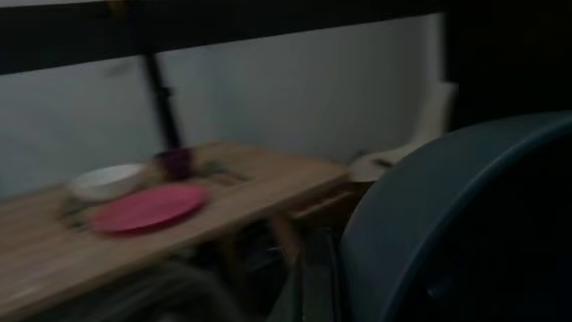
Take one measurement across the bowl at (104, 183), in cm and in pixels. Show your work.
True size ≈ 16.4 cm
Opposite edges: (72, 192), (143, 174)
Apparent size = √((143 − 72)² + (192 − 174)²) = 73 px
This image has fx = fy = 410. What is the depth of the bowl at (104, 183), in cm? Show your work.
Distance = focal length × true size / apparent size = 410 × 16.4 / 73 = 92.1 cm
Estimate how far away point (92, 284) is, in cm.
55.3
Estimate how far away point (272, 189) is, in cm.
79.4
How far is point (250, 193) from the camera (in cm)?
79.5
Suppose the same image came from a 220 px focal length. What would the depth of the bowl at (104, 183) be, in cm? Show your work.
Distance = focal length × true size / apparent size = 220 × 16.4 / 73 = 49.4 cm
